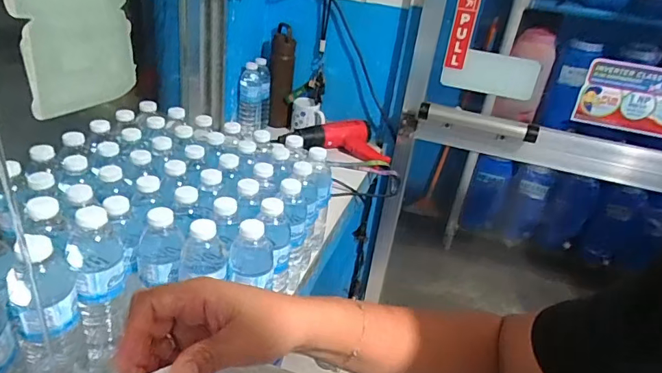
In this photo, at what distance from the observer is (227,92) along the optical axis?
123.6cm

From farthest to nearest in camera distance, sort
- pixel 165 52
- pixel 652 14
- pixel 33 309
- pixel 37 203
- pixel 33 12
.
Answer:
pixel 652 14 → pixel 165 52 → pixel 33 12 → pixel 37 203 → pixel 33 309

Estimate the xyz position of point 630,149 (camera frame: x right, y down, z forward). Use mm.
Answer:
(733, -91, 1142)

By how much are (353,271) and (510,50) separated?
1113mm

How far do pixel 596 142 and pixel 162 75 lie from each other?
115.4cm

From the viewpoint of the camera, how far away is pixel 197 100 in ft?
4.208

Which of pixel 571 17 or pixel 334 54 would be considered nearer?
pixel 334 54

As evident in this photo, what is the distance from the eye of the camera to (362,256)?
1.529 m

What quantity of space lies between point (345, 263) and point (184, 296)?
127.3 centimetres

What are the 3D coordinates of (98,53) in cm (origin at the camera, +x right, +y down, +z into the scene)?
(-40.2, -22.9, 78.8)

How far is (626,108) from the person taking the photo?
3.618 ft

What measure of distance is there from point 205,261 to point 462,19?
85.0cm

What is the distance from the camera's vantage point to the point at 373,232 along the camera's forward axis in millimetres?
1456

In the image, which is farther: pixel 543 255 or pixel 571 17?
pixel 543 255

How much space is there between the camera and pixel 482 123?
3.820 feet

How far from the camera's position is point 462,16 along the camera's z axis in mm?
1099

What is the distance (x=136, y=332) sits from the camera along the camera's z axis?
0.270 meters

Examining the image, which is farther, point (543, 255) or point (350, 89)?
point (543, 255)

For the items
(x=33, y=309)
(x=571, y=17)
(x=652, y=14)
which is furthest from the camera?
(x=652, y=14)

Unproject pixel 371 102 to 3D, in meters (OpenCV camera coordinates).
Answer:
(0.112, -0.237, 1.309)

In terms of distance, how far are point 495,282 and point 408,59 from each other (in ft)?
4.471

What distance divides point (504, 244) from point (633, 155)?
117.8 cm

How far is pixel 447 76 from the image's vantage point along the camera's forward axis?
116.5cm
